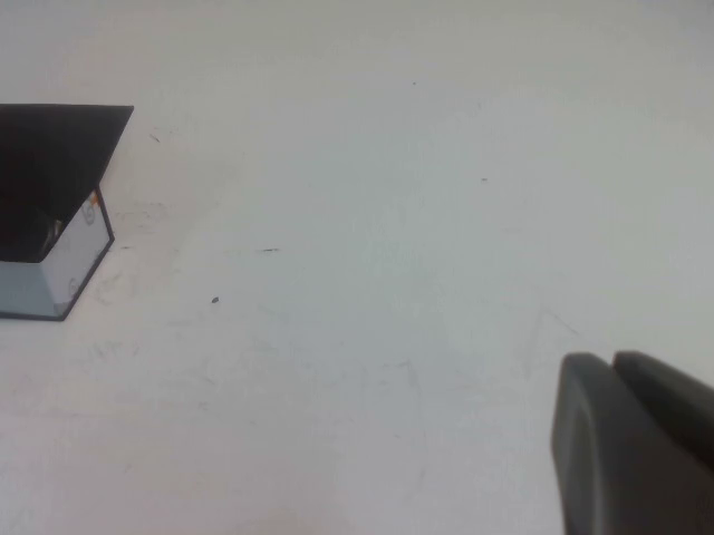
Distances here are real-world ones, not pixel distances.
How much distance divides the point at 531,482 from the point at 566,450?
15.2cm

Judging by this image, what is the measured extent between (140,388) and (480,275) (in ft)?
0.577

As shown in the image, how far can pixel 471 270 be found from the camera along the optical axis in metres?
0.352

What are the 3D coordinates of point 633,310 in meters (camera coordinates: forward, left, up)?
(0.328, -0.139, -0.017)

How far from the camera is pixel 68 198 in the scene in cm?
32.9

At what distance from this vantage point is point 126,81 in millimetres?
533

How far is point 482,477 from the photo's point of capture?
25.7 centimetres

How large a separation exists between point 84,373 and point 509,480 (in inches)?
7.30

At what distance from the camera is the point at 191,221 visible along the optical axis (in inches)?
15.23

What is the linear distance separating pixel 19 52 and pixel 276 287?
39.1cm

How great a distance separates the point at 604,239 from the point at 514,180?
7.2cm

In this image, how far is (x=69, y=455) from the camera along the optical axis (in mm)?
266

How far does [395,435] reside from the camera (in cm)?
27.2

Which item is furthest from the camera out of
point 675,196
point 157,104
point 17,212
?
point 157,104

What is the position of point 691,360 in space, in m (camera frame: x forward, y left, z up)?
(0.303, -0.154, -0.038)

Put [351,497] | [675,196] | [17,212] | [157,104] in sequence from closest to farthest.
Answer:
[351,497] → [17,212] → [675,196] → [157,104]

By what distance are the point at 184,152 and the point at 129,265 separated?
0.393 feet

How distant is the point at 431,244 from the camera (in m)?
0.370

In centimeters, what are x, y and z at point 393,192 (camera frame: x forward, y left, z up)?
(41.1, -2.8, 5.1)

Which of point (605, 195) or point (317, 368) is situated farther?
point (605, 195)

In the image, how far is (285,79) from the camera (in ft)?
1.762

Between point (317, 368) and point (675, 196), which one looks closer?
point (317, 368)

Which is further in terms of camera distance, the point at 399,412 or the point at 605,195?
the point at 605,195
